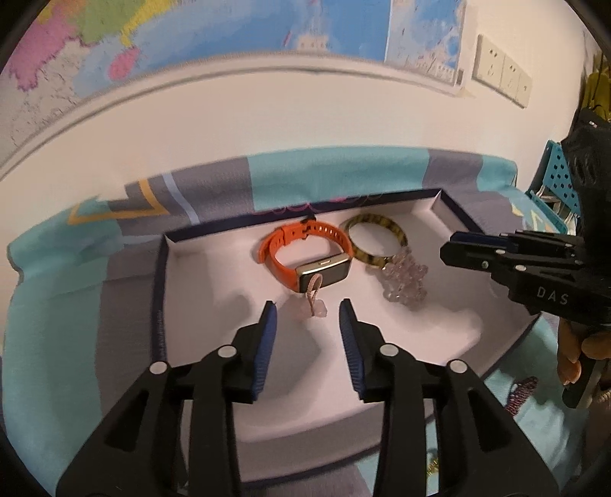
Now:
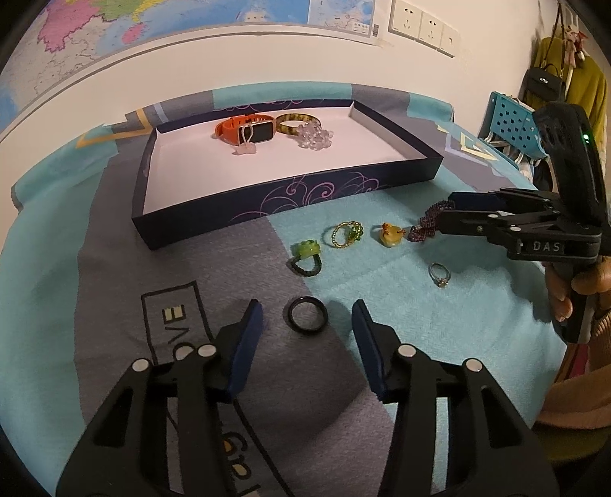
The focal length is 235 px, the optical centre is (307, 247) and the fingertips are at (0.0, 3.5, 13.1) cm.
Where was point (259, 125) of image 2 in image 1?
[331, 268]
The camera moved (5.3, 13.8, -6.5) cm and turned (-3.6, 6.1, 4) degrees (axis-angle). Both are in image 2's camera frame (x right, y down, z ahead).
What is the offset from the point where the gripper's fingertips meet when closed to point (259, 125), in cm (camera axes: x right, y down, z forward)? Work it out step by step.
In image 1: (331, 268)
Lens distortion: too large to triangulate
Depth ≈ 23.2 cm
Right of the camera ≈ -5.3 cm
Down from the camera ≈ -13.4 cm
From the fingertips = (right, down, depth) − fingertips = (-5.3, -13.4, 23.2) − (0.0, 3.5, 13.1) = (-5.3, -16.9, 10.1) cm
If I closed now, would that point be between the fingertips? no
